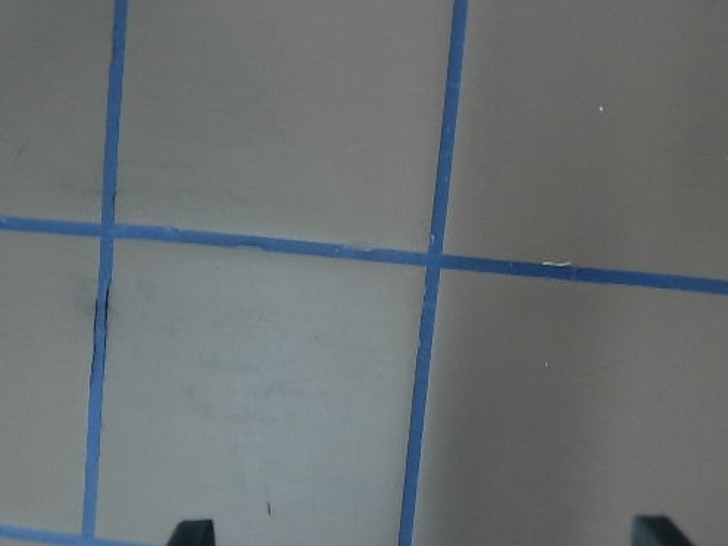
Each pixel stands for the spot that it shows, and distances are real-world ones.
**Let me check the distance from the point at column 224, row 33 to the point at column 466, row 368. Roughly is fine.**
12in

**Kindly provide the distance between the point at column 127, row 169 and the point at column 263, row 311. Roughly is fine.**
6in

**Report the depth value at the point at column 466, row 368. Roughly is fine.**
19in

